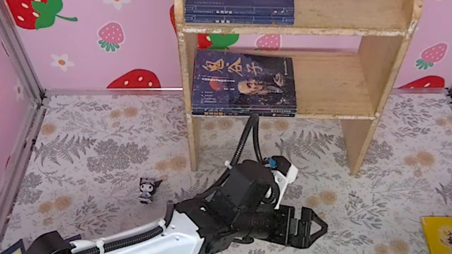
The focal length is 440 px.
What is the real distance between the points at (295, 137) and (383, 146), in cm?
22.4
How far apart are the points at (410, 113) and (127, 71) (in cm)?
78.7
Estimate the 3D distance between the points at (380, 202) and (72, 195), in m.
0.714
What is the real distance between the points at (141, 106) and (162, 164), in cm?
21.2
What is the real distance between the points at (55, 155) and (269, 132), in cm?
54.7
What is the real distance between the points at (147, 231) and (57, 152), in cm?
65.0
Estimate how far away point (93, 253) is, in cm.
49.0
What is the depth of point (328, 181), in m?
1.059
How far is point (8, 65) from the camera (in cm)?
114.9
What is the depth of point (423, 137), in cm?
114.8
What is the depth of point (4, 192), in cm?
109.3
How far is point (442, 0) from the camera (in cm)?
106.3
